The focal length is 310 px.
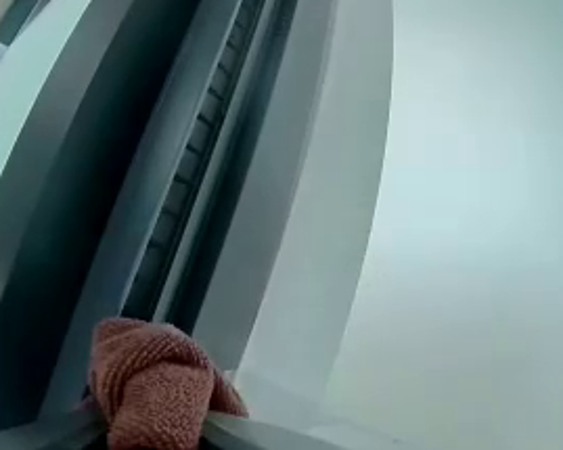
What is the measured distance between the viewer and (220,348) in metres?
0.148

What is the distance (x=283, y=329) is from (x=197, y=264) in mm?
63

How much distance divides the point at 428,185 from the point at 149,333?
0.150m

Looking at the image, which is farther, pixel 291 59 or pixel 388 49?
pixel 388 49

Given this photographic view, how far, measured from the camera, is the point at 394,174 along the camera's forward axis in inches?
6.97

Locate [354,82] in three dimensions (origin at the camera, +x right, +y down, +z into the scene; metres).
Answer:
(0.050, -0.089, 0.205)

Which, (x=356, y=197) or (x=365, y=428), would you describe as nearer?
(x=365, y=428)

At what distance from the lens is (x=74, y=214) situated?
0.368 feet

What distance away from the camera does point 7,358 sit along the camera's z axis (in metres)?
0.088

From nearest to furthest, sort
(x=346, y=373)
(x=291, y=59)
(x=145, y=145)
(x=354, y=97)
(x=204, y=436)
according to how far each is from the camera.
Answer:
(x=204, y=436), (x=145, y=145), (x=346, y=373), (x=291, y=59), (x=354, y=97)

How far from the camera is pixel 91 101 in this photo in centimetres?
11.6

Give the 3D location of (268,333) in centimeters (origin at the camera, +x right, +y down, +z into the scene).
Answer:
(-0.5, 5.8, 16.7)

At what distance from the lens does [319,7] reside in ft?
0.678

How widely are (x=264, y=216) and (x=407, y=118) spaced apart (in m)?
0.100

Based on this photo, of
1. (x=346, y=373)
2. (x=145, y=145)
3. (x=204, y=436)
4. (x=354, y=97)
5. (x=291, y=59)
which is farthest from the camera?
(x=354, y=97)

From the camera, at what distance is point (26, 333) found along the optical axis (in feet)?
0.312

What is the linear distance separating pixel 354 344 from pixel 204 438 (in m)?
0.098

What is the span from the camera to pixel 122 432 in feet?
0.209

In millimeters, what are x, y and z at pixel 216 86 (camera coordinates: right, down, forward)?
(-26, -63, 138)

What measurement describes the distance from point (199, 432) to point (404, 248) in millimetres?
127

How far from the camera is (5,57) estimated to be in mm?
1082

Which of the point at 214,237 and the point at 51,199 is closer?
the point at 51,199

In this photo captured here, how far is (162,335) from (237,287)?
0.065 meters
